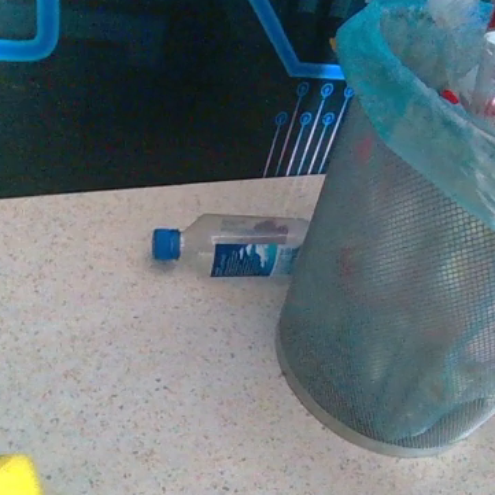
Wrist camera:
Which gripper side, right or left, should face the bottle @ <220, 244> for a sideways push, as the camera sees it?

left

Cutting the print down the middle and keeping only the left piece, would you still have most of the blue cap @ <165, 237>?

yes

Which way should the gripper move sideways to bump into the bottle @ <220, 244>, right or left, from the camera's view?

left

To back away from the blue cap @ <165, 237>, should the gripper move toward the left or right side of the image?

right

